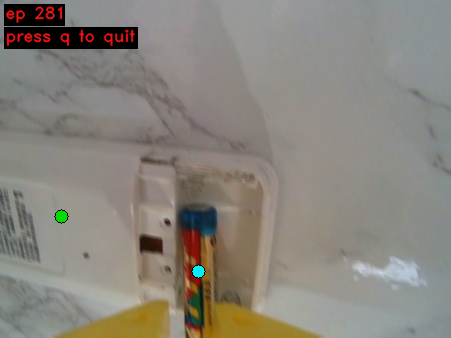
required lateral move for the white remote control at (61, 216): left
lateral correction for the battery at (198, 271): right: 0.2 centimetres
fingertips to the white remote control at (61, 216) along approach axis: 1.8 centimetres
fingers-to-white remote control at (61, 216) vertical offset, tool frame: up: 2.2 centimetres
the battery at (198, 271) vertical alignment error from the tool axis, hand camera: up: 1.1 centimetres
